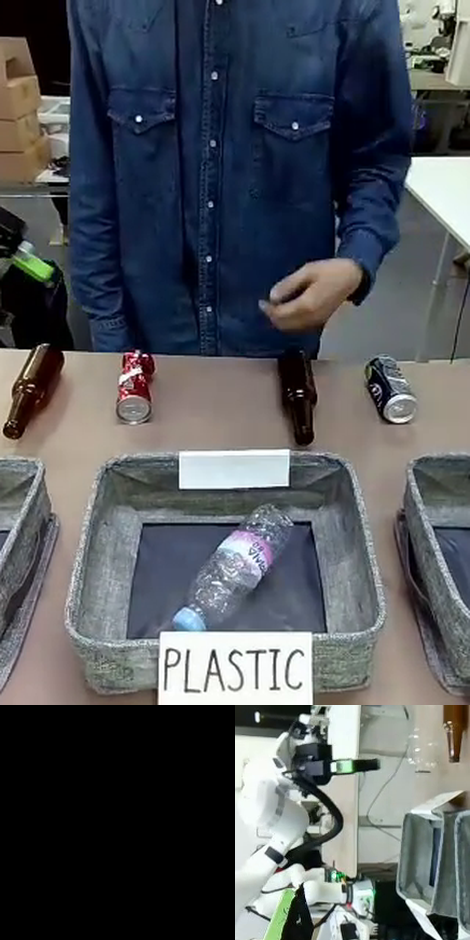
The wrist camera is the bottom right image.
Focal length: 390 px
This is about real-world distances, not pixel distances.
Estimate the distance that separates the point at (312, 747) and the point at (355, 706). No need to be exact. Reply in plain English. The vector from the point at (312, 747) to the point at (355, 706) has a length of 1.5 m.
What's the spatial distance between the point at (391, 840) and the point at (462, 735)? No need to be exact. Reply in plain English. The 3D distance between the point at (391, 840) and the point at (462, 735) comes to 1.5 m.
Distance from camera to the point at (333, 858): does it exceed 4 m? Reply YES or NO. NO
